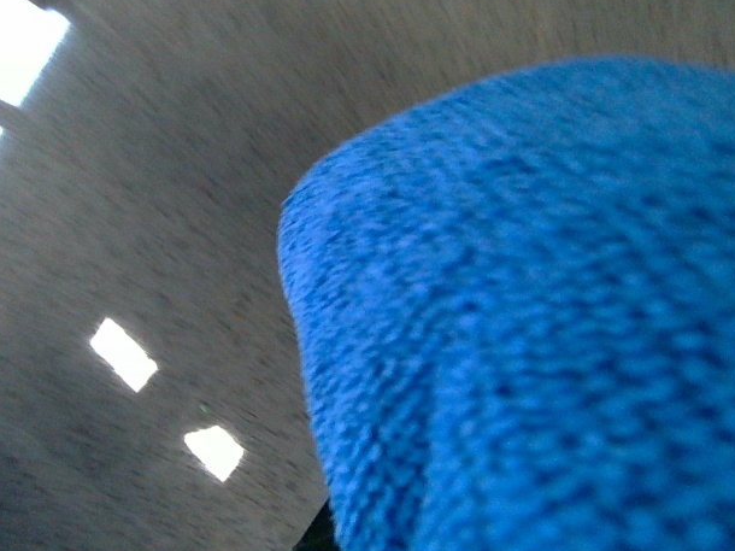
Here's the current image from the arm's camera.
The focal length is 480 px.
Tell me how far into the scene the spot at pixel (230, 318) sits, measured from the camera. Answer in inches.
8.5 in
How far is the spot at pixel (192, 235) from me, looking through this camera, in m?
0.225 m
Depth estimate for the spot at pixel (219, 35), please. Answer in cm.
23.8 cm
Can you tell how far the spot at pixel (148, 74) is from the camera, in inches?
9.7 in
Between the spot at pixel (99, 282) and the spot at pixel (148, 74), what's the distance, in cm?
11.1 cm
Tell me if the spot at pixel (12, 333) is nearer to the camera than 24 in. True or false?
True
